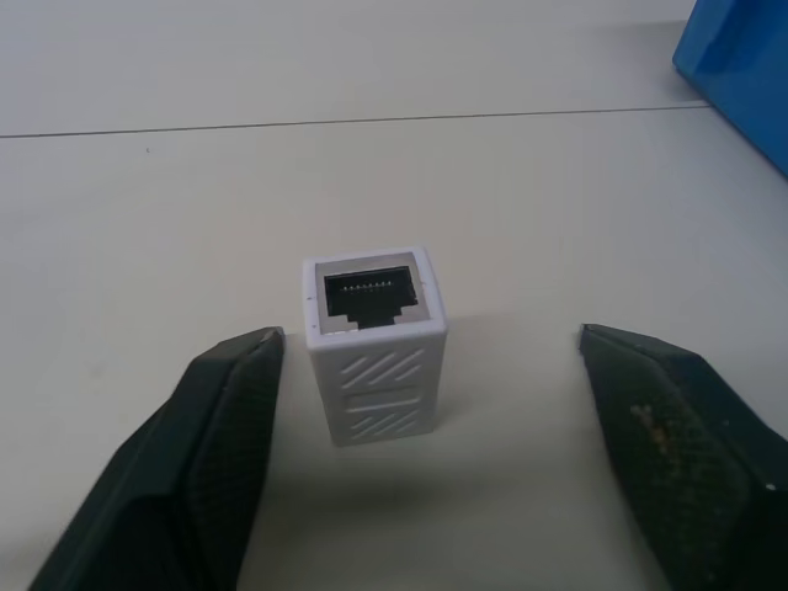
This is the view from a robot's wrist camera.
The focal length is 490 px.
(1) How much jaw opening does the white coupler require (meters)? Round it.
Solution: 0.02 meters.
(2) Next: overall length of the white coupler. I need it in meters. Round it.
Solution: 0.04 meters.
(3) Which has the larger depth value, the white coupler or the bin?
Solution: The bin.
